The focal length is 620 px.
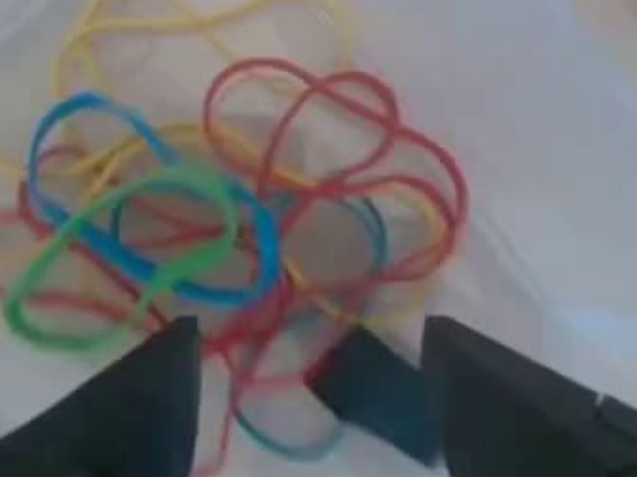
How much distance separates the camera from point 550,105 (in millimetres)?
178

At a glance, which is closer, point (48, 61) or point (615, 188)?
point (48, 61)

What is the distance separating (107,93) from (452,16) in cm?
9.6

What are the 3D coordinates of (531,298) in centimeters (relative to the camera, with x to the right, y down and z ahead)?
(5.9, 1.7, 18.3)

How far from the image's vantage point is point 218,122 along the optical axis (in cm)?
16.6

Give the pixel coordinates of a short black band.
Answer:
(378, 392)

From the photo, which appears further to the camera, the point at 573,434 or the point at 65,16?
the point at 65,16

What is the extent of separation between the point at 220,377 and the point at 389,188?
2.81 inches

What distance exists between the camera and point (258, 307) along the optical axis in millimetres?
172

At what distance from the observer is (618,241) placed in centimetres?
18.5

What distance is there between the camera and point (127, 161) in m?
0.163

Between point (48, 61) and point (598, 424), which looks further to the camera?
point (48, 61)

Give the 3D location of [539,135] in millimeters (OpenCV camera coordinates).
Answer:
(60, -28, 179)

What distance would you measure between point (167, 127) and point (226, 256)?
3.9 cm

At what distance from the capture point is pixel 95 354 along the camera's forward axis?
0.562ft

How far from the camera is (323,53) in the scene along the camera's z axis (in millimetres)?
168

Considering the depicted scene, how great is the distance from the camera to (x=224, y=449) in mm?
178

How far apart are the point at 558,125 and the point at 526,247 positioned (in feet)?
0.113
